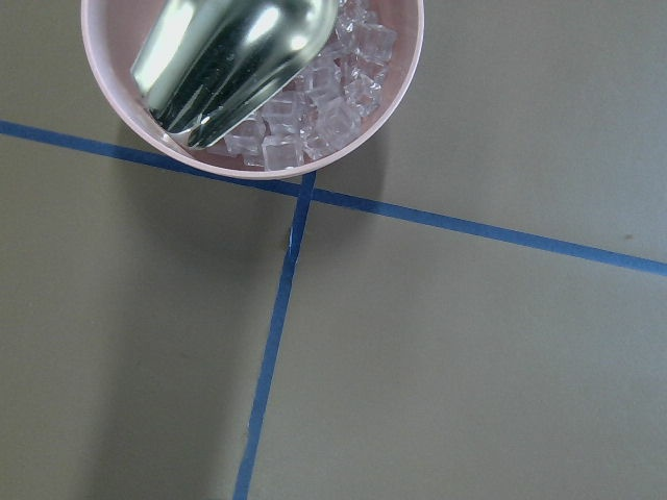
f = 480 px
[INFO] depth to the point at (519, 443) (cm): 36.9
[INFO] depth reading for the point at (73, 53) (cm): 36.9
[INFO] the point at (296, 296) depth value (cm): 36.7
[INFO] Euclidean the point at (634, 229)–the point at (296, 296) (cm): 27.7
